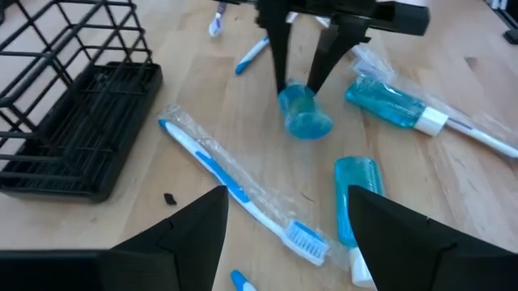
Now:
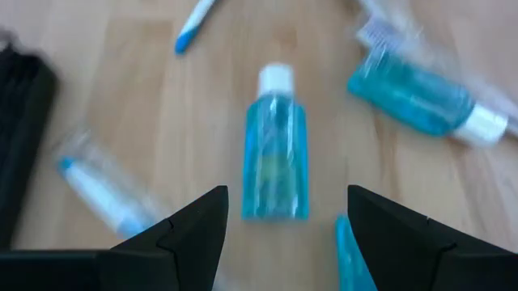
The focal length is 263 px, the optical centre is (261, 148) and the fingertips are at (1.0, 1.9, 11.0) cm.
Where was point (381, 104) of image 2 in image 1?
[368, 108]
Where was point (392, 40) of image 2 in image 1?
[375, 73]
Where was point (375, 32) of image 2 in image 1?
[364, 68]
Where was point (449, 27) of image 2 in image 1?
[416, 71]
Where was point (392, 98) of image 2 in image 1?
[374, 102]
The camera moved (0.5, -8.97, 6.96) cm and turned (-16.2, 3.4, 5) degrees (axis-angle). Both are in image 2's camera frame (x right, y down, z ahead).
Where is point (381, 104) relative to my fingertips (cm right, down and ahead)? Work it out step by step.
Match in image 1: (368, 108)
Lens distortion: small
Without the rotation = (368, 108) rotated by (16.2, -3.4, -5) degrees = (352, 19)
Disparity in y = 19 - 104 = -85 px
Pixels from centre = 19 - 148 = -129 px
Depth = (focal length · move down - pixels from centre · move ahead) / disparity = (263 · (-8.97) - (-129) · 6.96) / (-85) = (-2359.11 - (-897.84)) / (-85) = -1461.27 / (-85) = 17.2 cm
Right of the camera = (x - centre x) · depth / focal length = (381 - 261) · 17.2 / 263 = 7.8 cm
Down from the camera = (y - centre y) · depth / focal length = (104 - 148) · 17.2 / 263 = -2.9 cm
From the fingertips = (right, down, depth) - fingertips = (7.8, -2.9, 17.2) - (1.0, 1.9, 11.0) = (6.8, -4.8, 6.2) cm
If I closed now, would that point be between the fingertips? no
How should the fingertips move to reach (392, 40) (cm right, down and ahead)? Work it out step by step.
Match in image 1: (375, 73)
Lens distortion: small
Without the rotation = (375, 73) rotated by (16.2, -3.4, -5) degrees = (360, -25)
Disparity in y = -25 - 40 = -65 px
Pixels from centre = -25 - 148 = -173 px
Depth = (focal length · move down - pixels from centre · move ahead) / disparity = (263 · (-8.97) - (-173) · 6.96) / (-65) = (-2359.11 - (-1204.08)) / (-65) = -1155.03 / (-65) = 17.8 cm
Right of the camera ≈ 9.0 cm
Down from the camera ≈ -7.4 cm
From the fingertips = (right, down, depth) - fingertips = (9.0, -7.4, 17.8) - (1.0, 1.9, 11.0) = (8.0, -9.3, 6.8) cm
If I closed now, would that point be between the fingertips? no
